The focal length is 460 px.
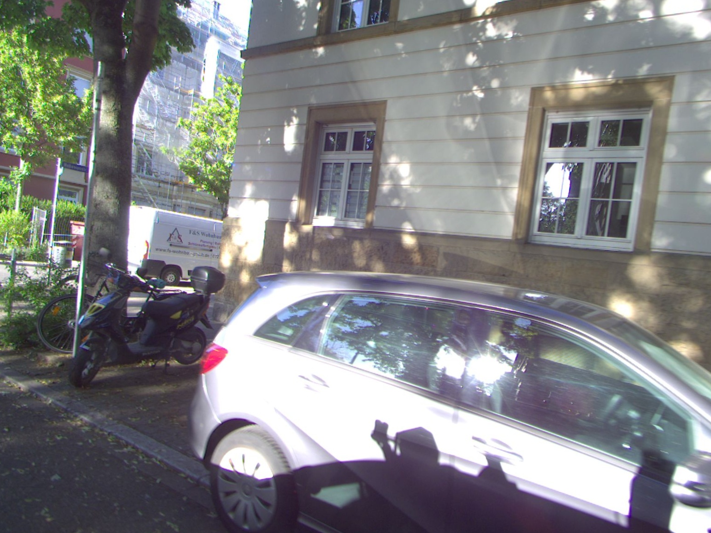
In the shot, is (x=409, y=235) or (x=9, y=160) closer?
(x=409, y=235)

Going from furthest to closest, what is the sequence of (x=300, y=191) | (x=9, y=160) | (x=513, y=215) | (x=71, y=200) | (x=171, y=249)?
(x=71, y=200), (x=9, y=160), (x=171, y=249), (x=300, y=191), (x=513, y=215)

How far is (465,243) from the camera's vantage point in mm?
6374

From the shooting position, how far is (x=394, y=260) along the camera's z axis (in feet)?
22.7

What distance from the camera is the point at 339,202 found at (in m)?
8.02

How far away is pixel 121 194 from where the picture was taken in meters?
6.21

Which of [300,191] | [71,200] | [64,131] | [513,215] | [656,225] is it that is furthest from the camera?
[71,200]

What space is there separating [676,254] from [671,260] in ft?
0.31

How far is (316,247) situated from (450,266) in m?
2.44

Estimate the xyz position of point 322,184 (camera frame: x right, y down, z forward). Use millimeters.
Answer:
(-592, -1408, 8263)

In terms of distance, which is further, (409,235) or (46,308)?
(409,235)

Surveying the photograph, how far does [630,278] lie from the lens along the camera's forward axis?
5.24m

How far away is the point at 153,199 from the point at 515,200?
30.6 m

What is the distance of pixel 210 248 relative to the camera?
647 inches

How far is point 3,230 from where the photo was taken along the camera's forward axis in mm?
18369

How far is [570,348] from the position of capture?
73.6 inches

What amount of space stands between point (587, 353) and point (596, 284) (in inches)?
160

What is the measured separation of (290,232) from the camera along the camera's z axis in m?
8.11

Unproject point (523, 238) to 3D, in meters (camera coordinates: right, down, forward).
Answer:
(2.23, -0.36, 6.01)

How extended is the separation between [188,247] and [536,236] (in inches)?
497

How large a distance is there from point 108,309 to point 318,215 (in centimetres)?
415

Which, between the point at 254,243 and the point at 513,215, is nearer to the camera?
the point at 513,215

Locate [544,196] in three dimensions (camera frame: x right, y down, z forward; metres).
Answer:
(2.54, -0.90, 6.06)
